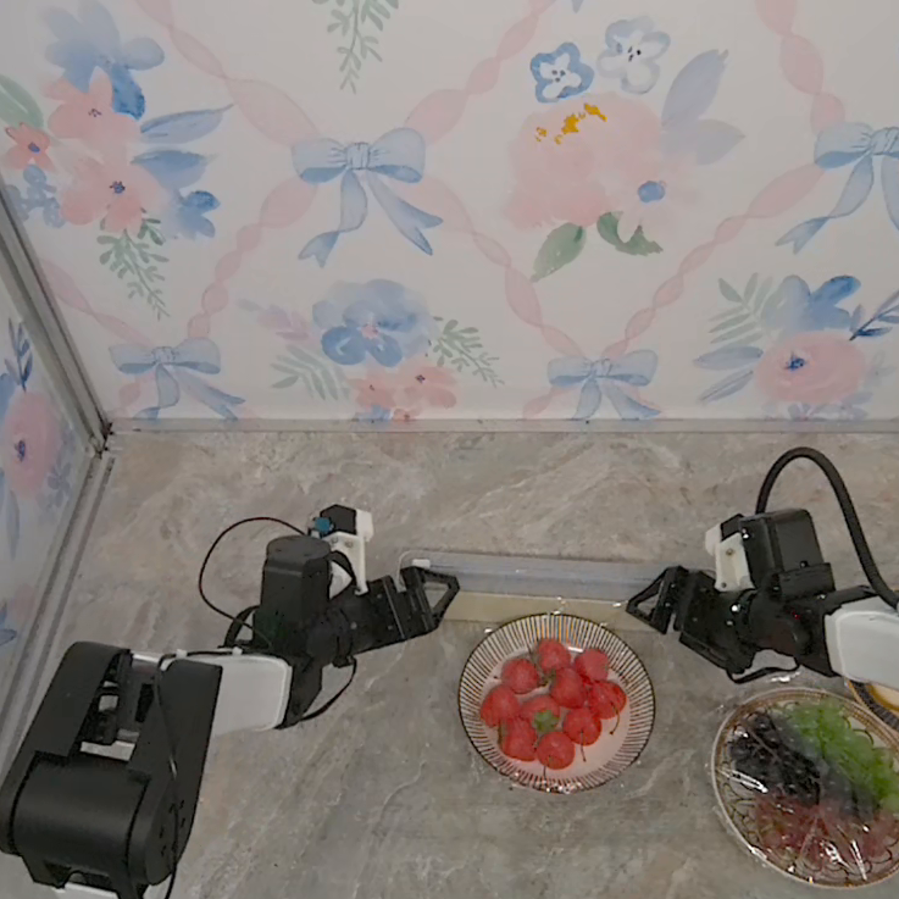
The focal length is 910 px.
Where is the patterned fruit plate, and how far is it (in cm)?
(742, 830), 86.3 cm
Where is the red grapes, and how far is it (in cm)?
(822, 838), 84.1 cm
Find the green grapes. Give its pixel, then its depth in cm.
(832, 730), 91.5 cm
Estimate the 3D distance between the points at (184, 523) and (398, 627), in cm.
40.8
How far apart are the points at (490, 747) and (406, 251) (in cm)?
57.0
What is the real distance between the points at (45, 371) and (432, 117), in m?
0.586
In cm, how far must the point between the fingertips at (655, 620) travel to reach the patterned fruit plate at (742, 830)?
23.1
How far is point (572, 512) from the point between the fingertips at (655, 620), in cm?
21.2
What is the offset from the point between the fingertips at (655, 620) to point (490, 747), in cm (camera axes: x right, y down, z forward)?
-18.0, 12.1, -6.8
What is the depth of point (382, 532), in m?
1.127
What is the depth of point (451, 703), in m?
0.934
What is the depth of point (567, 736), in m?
0.919
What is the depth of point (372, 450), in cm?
121.8
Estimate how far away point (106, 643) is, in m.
1.031
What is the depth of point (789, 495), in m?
1.173
